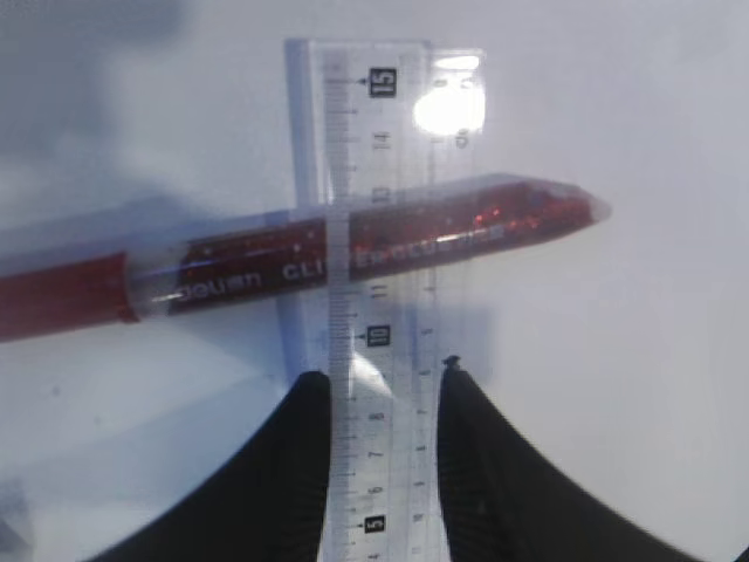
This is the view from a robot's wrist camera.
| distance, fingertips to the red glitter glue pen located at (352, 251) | 35 millimetres |
